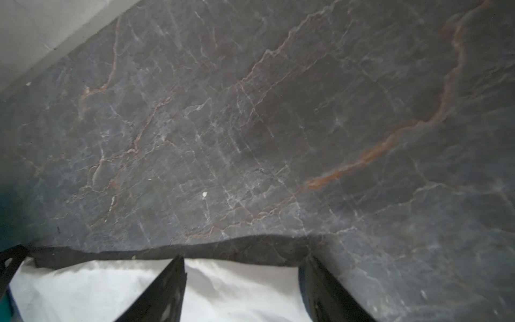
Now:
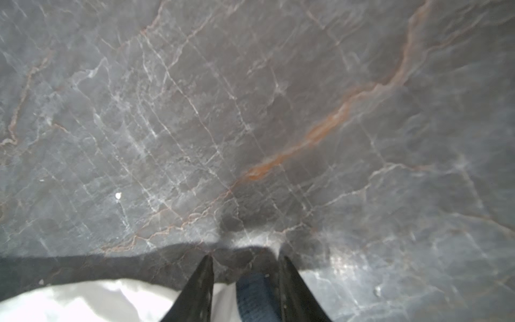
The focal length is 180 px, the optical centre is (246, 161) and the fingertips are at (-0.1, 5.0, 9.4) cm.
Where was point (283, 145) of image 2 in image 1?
[339, 163]
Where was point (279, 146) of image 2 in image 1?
[337, 164]
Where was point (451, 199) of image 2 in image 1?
[492, 216]
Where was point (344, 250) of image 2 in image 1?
[391, 253]
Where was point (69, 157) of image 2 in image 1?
[173, 164]
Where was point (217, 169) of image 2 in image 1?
[284, 179]
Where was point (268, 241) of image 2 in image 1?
[323, 240]
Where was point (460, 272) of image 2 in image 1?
[506, 283]
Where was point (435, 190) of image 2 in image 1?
[475, 207]
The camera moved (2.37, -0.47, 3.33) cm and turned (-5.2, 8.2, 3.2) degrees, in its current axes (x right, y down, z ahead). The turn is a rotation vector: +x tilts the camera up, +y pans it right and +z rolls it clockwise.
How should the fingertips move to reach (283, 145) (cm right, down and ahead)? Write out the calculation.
In image 1: (339, 163)
Lens distortion: small
Corrected for the turn = (339, 163) rotated by (5.2, -8.2, -3.2) degrees = (308, 143)
Shift in x = 308 - 283 = 25 px
Pixels from centre = 308 - 246 = 62 px
Depth = (focal length · move right - pixels from centre · move ahead) / shift = (180 · 2.37 - 62 · 3.33) / 25 = (426.6 - 206.46) / 25 = 220.14 / 25 = 8.8 cm
Right of the camera = (x - centre x) · depth / focal length = (283 - 246) · 8.8 / 180 = 1.8 cm
Down from the camera = (y - centre y) · depth / focal length = (145 - 161) · 8.8 / 180 = -0.8 cm
From the fingertips = (right, down, depth) - fingertips = (1.8, -0.8, 8.8) - (-0.1, 5.0, 9.4) = (1.9, -5.8, -0.6) cm
If I closed now, would that point be between the fingertips? no
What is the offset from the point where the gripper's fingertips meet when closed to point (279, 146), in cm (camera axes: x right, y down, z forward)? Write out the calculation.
In image 1: (337, 164)
Lens distortion: small
Corrected for the turn = (337, 164) rotated by (5.2, -8.2, -3.2) degrees = (306, 144)
Shift in x = 306 - 279 = 27 px
Pixels from centre = 306 - 246 = 60 px
Depth = (focal length · move right - pixels from centre · move ahead) / shift = (180 · 2.37 - 60 · 3.33) / 27 = (426.6 - 199.8) / 27 = 226.8 / 27 = 8.4 cm
Right of the camera = (x - centre x) · depth / focal length = (279 - 246) · 8.4 / 180 = 1.5 cm
Down from the camera = (y - centre y) · depth / focal length = (146 - 161) · 8.4 / 180 = -0.7 cm
From the fingertips = (right, down, depth) - fingertips = (1.5, -0.7, 8.4) - (-0.1, 5.0, 9.4) = (1.6, -5.7, -1.0) cm
If I closed now, would that point be between the fingertips? no
